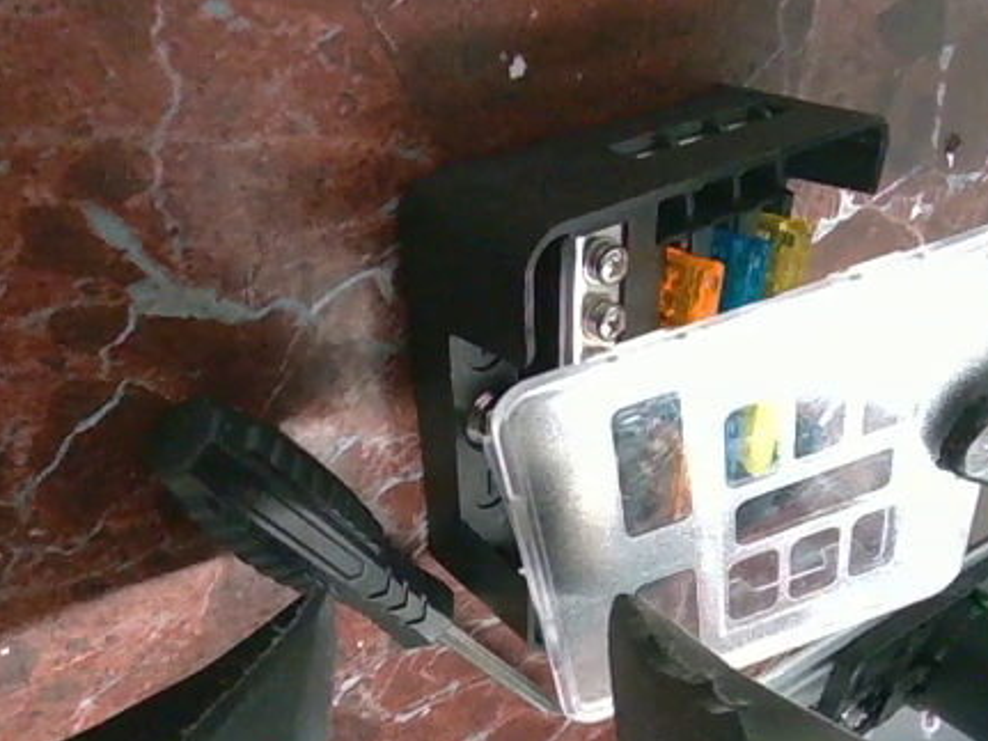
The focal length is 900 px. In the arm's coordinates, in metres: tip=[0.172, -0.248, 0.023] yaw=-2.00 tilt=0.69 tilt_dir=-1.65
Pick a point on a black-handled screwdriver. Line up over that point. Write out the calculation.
Black-handled screwdriver: at (278, 503)
Where the gripper would land: (410, 576)
Gap right in the picture: about -0.018 m
Gap up in the picture: about 0.020 m
Picture right, in the arm's axes = (cos(yaw), sin(yaw)) = (cos(-2.00), sin(-2.00)) = (-0.416, -0.909)
Picture up, in the arm's axes = (-sin(yaw), cos(yaw)) = (0.909, -0.416)
Move = gap right * picture right + gap up * picture up = -0.018 * (-0.416, -0.909) + 0.020 * (0.909, -0.416) = (0.026, 0.008) m
Target = tip + move = (0.172, -0.248) + (0.026, 0.008) = (0.198, -0.240) m
Length of the move = sqrt(0.026^2 + 0.008^2) = 0.027 m
Lined up before the move (within 0.02 m)? 0.027 >= 0.02, so no
